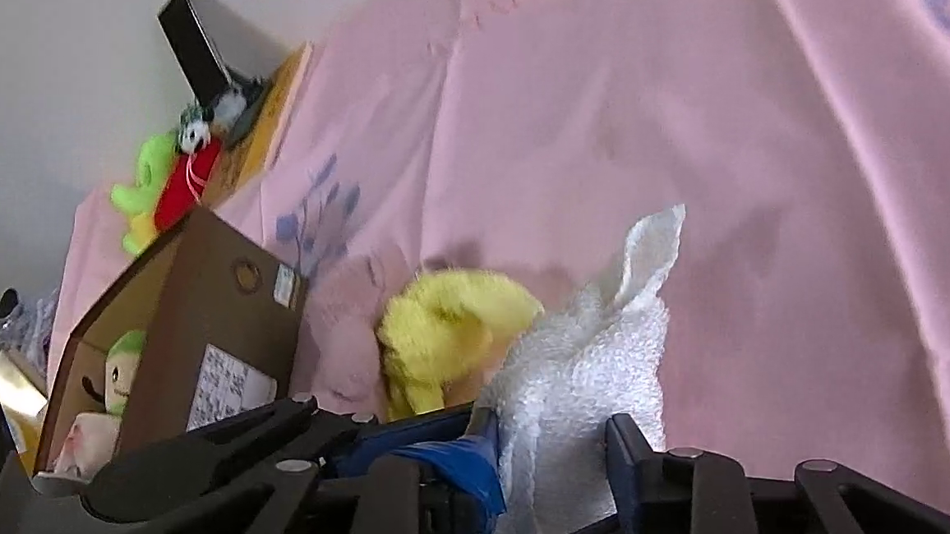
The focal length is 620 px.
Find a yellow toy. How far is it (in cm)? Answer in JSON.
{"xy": [450, 324], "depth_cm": 27.6}
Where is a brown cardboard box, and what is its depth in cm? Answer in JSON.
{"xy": [218, 306], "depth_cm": 36.6}
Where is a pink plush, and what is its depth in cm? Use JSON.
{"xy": [336, 365], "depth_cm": 26.2}
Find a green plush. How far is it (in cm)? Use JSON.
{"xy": [122, 361], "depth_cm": 45.1}
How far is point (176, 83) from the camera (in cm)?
76.5
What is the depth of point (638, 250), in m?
0.165
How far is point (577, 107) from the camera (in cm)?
35.7
